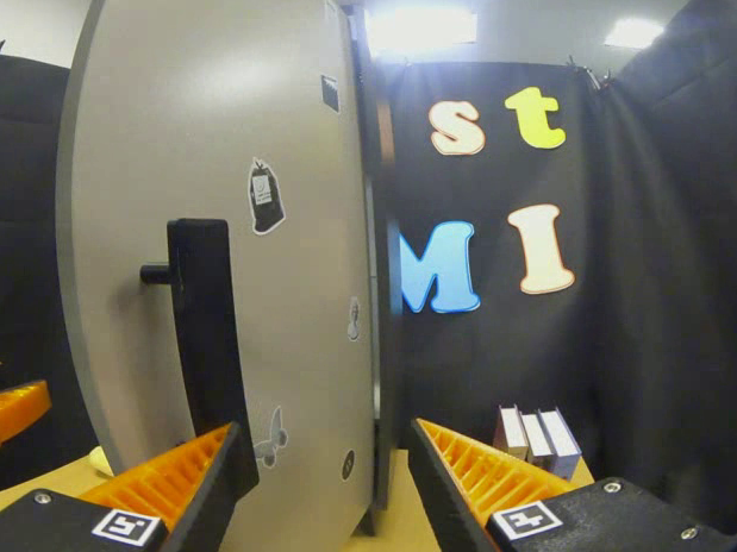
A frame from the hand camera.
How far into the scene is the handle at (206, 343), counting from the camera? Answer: Somewhere near 143 millimetres.
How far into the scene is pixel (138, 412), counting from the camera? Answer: Somewhere near 129 millimetres.
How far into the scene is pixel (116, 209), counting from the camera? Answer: Somewhere near 123 millimetres.
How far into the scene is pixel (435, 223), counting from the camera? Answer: Somewhere near 1124 millimetres.
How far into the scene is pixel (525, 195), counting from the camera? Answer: Somewhere near 1090 millimetres.
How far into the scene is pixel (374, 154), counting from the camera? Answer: Somewhere near 429 millimetres.
